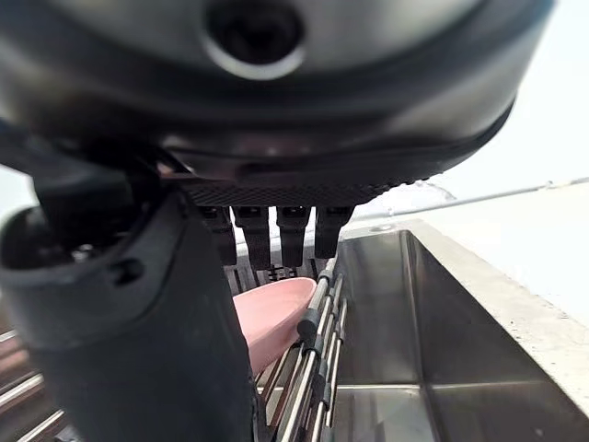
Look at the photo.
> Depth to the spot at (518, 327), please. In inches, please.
Approx. 3.0 in.
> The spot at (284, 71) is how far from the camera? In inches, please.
Approx. 1.8 in.
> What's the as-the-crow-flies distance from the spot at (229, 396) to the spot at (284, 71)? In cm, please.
Approx. 7.2 cm.
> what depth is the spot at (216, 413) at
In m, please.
Approx. 0.065 m.
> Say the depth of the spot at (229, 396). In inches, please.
Approx. 2.7 in.
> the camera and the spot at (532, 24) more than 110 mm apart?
No.
